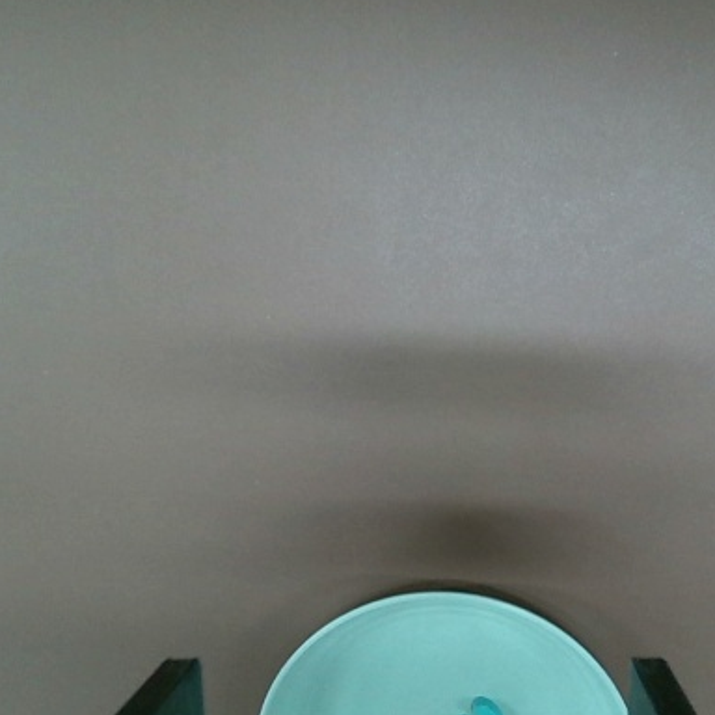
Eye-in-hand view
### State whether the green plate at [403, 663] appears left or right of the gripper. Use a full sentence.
To center on the green plate at [403, 663], the arm must translate left.

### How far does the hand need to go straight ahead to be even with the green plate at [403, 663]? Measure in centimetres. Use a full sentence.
Along where the gripper points, the separation between its tips and the green plate at [403, 663] is 20.4 centimetres.

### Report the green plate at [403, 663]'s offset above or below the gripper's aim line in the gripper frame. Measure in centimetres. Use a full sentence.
The up/down move of the end effector in its own frame that lines it up with the green plate at [403, 663] is 9.3 centimetres down.

